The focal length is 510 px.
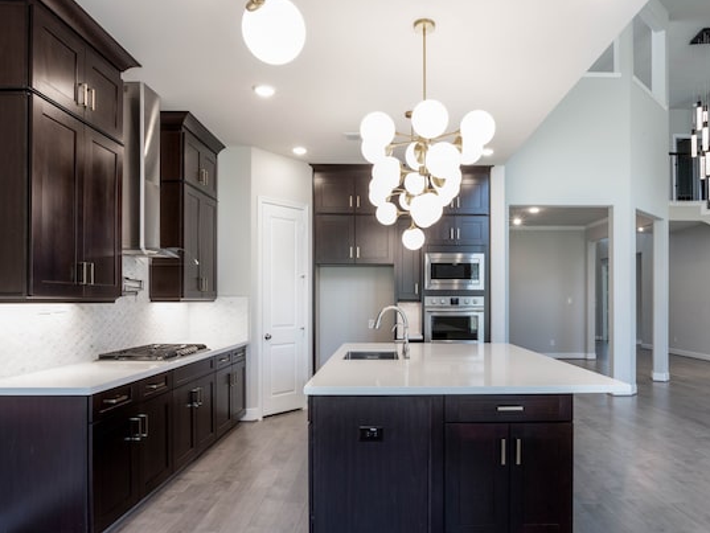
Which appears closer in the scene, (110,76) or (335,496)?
(335,496)

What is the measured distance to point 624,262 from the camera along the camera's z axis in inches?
244

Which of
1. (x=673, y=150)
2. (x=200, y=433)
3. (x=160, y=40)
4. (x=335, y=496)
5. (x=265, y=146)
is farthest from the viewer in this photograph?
(x=673, y=150)

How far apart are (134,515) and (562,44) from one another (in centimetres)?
371

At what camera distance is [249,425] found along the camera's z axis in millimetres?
5065

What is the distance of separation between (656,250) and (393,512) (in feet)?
21.2

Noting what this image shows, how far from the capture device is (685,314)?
9619mm

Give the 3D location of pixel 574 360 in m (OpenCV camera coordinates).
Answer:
(4.02, 1.72, 9.13)

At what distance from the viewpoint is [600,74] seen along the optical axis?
6.40 m

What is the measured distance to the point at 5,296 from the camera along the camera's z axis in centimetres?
242

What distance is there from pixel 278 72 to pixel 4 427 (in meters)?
2.51

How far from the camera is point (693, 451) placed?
4052mm

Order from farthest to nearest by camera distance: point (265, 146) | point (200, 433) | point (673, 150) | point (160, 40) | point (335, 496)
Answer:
point (673, 150), point (265, 146), point (200, 433), point (160, 40), point (335, 496)

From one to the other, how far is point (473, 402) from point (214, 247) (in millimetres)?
3422

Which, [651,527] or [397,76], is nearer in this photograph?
[651,527]

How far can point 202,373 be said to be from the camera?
159 inches

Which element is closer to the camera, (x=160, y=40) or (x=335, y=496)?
(x=335, y=496)

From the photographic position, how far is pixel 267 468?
3.79m

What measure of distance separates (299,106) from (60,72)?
1.75 m

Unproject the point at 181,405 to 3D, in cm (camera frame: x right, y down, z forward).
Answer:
(-122, 98, 365)

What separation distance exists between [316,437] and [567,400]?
1.25 meters

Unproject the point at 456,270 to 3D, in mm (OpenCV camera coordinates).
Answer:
(1169, 46, 5780)

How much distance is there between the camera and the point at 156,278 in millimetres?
4351
